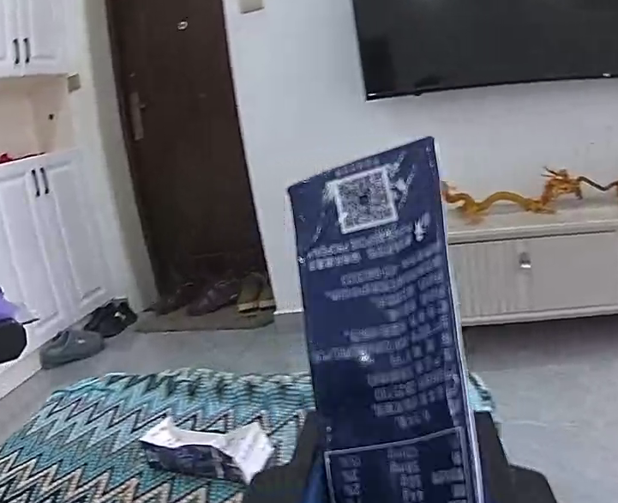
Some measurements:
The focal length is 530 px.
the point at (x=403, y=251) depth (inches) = 4
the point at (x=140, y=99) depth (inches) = 106
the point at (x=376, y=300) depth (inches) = 4
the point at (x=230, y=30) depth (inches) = 71
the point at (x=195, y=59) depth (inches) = 99
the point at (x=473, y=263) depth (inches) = 58
